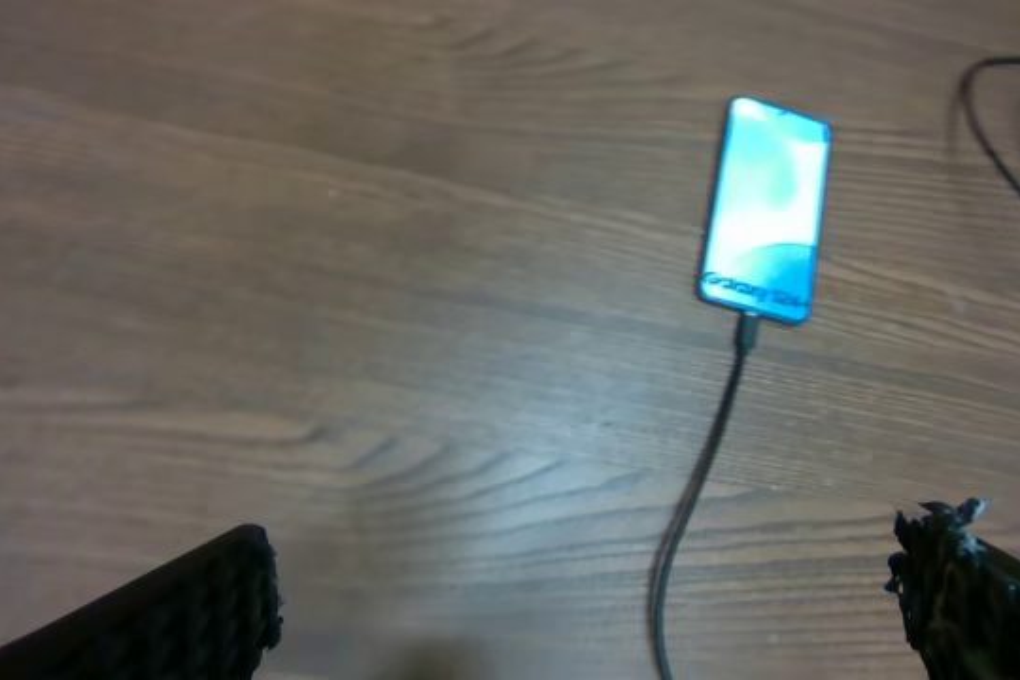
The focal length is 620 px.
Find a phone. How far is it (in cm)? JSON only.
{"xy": [765, 223], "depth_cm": 40.8}
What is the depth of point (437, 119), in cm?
39.5
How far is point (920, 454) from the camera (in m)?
0.394
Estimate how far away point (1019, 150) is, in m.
0.477
